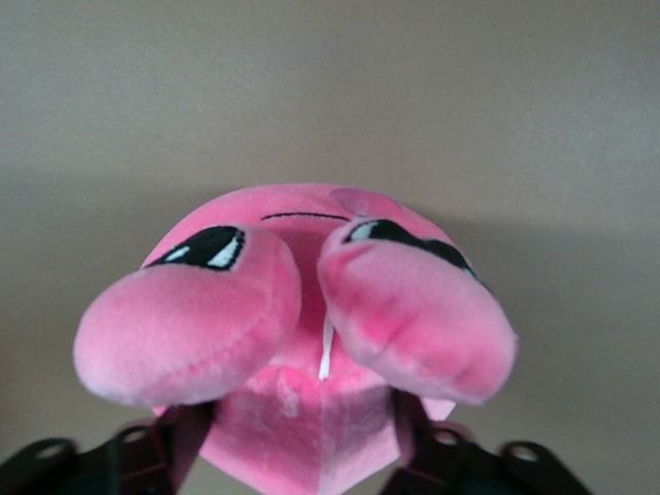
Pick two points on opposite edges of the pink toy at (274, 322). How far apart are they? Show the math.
Actual size ≈ 13.5 cm
Edges: (191, 212), (383, 465)
Size in pixels = sqrt((383 - 191)^2 + (465 - 212)^2) = 318 px
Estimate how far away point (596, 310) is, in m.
0.28
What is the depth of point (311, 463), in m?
0.15
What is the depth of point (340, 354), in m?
0.13
